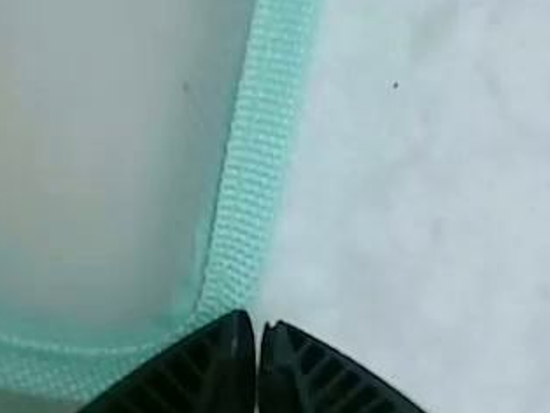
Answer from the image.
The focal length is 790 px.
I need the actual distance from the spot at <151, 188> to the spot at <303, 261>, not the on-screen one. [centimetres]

3.4

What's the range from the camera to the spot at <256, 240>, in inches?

5.9

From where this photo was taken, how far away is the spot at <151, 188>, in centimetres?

16.2

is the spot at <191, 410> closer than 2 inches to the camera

no

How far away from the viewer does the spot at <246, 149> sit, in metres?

0.151

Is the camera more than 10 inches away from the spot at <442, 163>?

no

